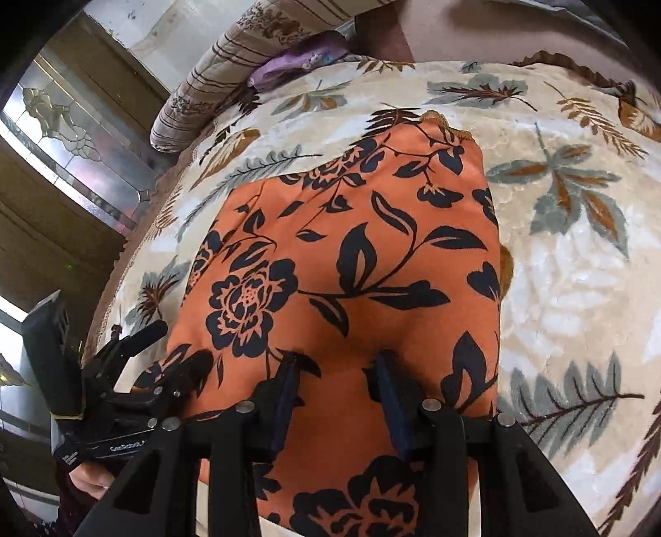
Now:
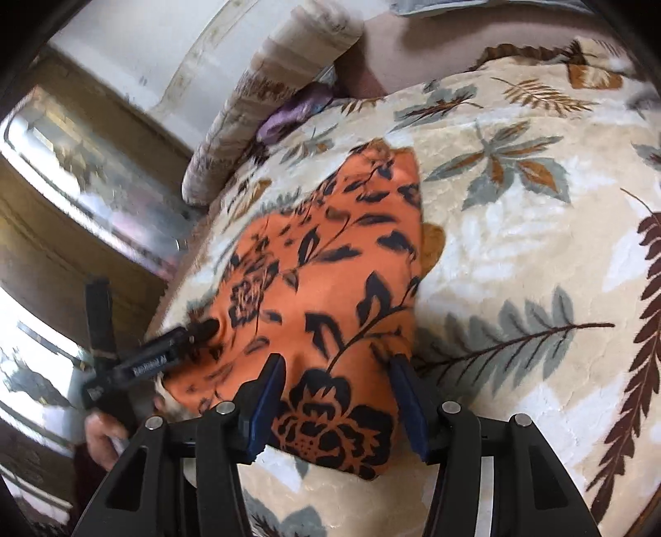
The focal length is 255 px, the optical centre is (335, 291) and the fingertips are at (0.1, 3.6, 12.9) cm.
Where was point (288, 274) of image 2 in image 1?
[322, 302]
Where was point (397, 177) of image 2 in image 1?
[468, 174]
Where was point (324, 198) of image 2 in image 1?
[362, 176]
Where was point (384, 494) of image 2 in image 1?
out of view
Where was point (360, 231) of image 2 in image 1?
[442, 259]
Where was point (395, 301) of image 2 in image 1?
[488, 372]
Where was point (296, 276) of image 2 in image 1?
[340, 313]
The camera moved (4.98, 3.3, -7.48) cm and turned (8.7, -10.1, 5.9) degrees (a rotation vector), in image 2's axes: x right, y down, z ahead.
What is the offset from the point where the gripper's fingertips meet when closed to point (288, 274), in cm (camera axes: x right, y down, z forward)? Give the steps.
Match in image 1: (322, 302)
Lens distortion: small
Without the rotation = (322, 302) rotated by (-8.7, 10.1, -5.9) degrees = (371, 341)
Parallax in x = 371 - 288 = 83 px
Pixels from centre = 371 - 335 = 36 px
Depth = (focal length * move right - pixels from centre * move ahead) / parallax = (255 * 4.98 - 36 * (-7.48)) / 83 = (1269.9 - (-269.28)) / 83 = 1539.18 / 83 = 18.5 cm
Right of the camera = (x - centre x) * depth / focal length = (288 - 335) * 18.5 / 255 = -3.4 cm
Down from the camera = (y - centre y) * depth / focal length = (274 - 291) * 18.5 / 255 = -1.2 cm
From the fingertips = (right, down, depth) - fingertips = (-3.4, -1.2, 18.5) - (0.1, 3.6, 12.9) = (-3.5, -4.8, 5.6) cm
Would closing now pinch that exact spot? no
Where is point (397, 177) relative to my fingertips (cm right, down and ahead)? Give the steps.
Match in image 1: (468, 174)
Lens distortion: too large to triangulate
Depth by eye ~ 20.7 cm
Right of the camera ~ 5.6 cm
Down from the camera ~ -10.2 cm
From the fingertips = (right, down, depth) - fingertips = (5.6, -10.2, 20.7) - (0.1, 3.6, 12.9) = (5.5, -13.8, 7.8) cm
Would closing now pinch that exact spot? no
